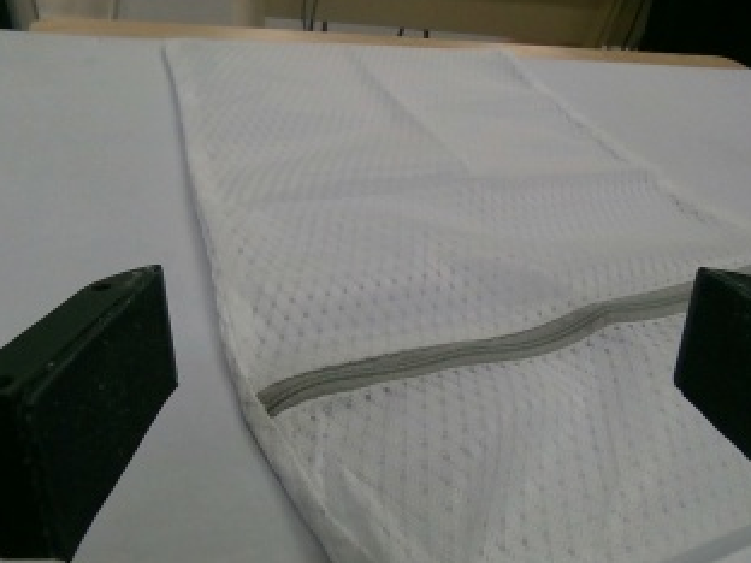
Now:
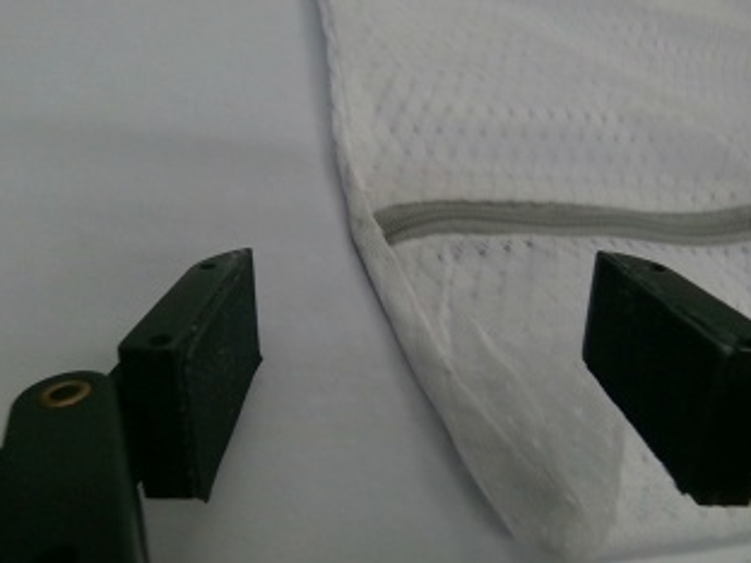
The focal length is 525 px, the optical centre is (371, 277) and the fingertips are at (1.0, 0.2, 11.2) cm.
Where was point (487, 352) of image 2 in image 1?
[352, 488]
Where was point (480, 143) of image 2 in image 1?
[340, 316]
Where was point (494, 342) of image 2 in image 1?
[358, 479]
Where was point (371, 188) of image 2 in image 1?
[254, 374]
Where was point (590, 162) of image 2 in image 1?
[434, 309]
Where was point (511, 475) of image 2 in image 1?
out of view
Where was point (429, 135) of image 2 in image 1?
[298, 320]
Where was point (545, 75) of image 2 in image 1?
[387, 250]
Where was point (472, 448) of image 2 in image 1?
out of view
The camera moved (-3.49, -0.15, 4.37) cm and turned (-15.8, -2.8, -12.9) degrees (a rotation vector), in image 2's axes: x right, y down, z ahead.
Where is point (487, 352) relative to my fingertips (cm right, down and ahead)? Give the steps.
In image 1: (352, 488)
Lens distortion: small
Without the rotation = (352, 488) rotated by (15.8, 2.8, 12.9) degrees = (350, 328)
Disparity in x = 350 - 487 = -137 px
Pixels from centre = 350 - 371 = -21 px
Depth = (focal length * move right - pixels from centre * move ahead) / disparity = (525 * (-3.49) - (-21) * 4.37) / (-137) = (-1832.25 - (-91.77)) / (-137) = -1740.48 / (-137) = 12.7 cm
Right of the camera = (x - centre x) * depth / focal length = (487 - 371) * 12.7 / 525 = 2.8 cm
Down from the camera = (y - centre y) * depth / focal length = (352 - 277) * 12.7 / 525 = 1.8 cm
From the fingertips = (right, down, depth) - fingertips = (2.8, 1.8, 12.7) - (1.0, 0.2, 11.2) = (1.8, 1.6, 1.5) cm
Between the fingers? no
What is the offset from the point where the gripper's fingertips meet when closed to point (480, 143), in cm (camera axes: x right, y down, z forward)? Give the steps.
In image 1: (340, 316)
Lens distortion: small
Without the rotation = (340, 316) rotated by (15.8, 2.8, 12.9) degrees = (374, 166)
Disparity in x = 374 - 480 = -106 px
Pixels from centre = 374 - 371 = 3 px
Depth = (focal length * move right - pixels from centre * move ahead) / disparity = (525 * (-3.49) - 3 * 4.37) / (-106) = (-1832.25 - 13.11) / (-106) = -1845.36 / (-106) = 17.4 cm
Right of the camera = (x - centre x) * depth / focal length = (480 - 371) * 17.4 / 525 = 3.6 cm
Down from the camera = (y - centre y) * depth / focal length = (143 - 277) * 17.4 / 525 = -4.4 cm
From the fingertips = (right, down, depth) - fingertips = (3.6, -4.4, 17.4) - (1.0, 0.2, 11.2) = (2.6, -4.6, 6.2) cm
Between the fingers? no
